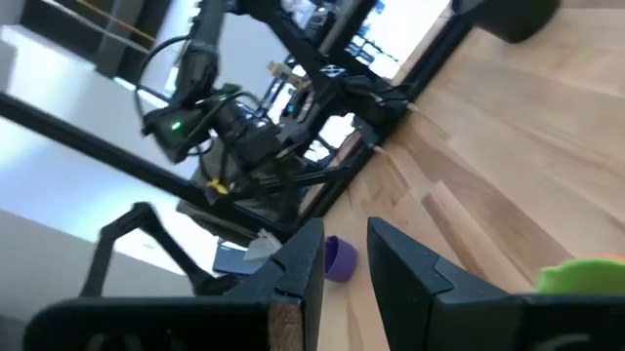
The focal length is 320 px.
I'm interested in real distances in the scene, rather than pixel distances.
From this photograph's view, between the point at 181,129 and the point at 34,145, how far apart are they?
10.460ft

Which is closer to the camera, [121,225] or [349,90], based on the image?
[349,90]

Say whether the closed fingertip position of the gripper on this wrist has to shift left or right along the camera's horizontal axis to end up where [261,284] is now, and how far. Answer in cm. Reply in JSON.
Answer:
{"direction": "left", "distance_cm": 2.2}

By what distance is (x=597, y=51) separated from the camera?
13.53 inches

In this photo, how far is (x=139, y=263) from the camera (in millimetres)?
2722

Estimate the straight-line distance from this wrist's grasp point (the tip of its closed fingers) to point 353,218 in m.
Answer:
0.531

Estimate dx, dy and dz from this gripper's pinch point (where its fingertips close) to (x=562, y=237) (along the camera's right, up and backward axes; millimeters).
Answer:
(213, -37, -178)

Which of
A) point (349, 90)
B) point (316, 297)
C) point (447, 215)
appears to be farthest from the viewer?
point (349, 90)

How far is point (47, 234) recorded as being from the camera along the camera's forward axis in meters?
2.541

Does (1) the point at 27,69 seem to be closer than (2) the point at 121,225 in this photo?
No

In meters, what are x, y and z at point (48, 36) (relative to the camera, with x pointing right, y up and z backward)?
(-2.642, 1.369, -3.069)

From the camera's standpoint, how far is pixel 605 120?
0.991 feet

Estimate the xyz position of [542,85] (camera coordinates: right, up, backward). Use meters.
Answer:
(0.275, 0.112, -0.385)

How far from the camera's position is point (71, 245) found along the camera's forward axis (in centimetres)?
260.9

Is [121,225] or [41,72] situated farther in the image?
[41,72]

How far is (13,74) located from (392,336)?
4248 millimetres

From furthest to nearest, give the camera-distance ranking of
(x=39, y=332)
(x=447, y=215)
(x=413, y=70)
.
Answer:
(x=413, y=70) > (x=447, y=215) > (x=39, y=332)

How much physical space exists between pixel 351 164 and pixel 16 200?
2.916 metres

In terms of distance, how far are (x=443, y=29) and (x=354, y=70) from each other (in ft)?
1.303

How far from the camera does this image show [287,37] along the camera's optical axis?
0.603 meters

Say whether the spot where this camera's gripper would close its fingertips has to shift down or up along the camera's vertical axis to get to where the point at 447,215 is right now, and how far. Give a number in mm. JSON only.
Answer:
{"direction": "down", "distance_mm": 34}

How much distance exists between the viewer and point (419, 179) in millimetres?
507

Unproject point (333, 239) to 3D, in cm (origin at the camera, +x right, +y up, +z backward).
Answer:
(2.7, -11.2, -56.3)

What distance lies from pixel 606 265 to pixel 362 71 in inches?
34.97

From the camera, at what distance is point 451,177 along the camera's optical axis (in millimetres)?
446

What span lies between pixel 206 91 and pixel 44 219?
9.188 feet

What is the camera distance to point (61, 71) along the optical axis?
3.105 metres
